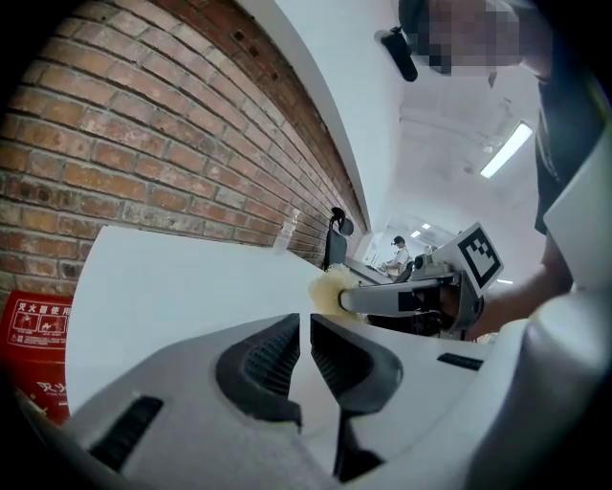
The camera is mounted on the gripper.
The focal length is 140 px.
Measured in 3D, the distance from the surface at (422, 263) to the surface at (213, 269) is 0.395 meters.
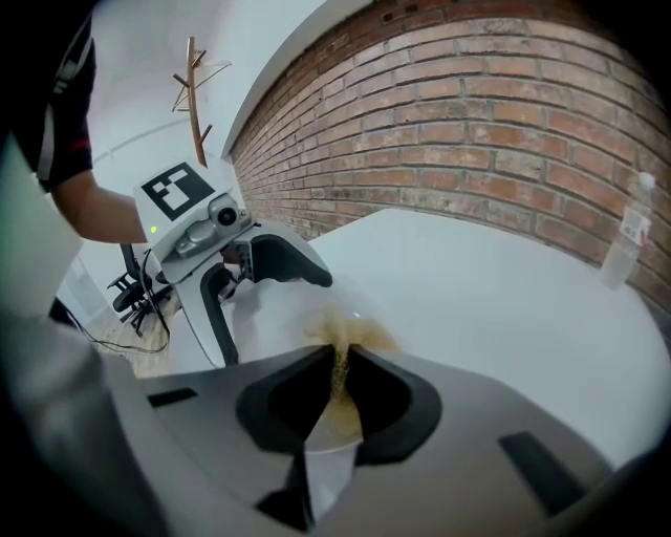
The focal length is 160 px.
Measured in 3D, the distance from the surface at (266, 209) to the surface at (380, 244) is 1.377 meters.
